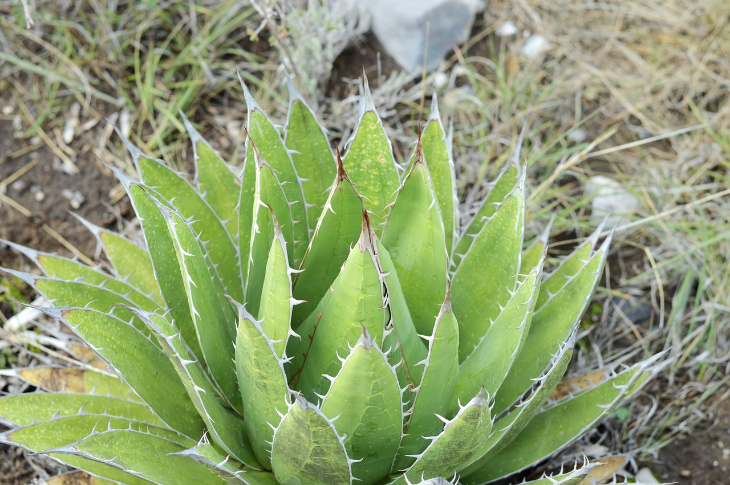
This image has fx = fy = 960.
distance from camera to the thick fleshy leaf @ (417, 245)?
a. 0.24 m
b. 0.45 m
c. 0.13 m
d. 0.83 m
d
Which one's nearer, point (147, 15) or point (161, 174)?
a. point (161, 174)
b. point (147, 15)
a
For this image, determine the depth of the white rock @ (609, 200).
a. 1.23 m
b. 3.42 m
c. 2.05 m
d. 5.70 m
a
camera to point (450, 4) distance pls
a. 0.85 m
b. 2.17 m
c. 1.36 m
c
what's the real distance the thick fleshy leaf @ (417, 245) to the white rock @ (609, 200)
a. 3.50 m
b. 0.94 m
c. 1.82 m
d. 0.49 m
d
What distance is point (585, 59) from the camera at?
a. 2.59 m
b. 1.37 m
b
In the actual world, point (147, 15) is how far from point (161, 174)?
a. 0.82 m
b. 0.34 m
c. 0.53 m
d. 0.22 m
c
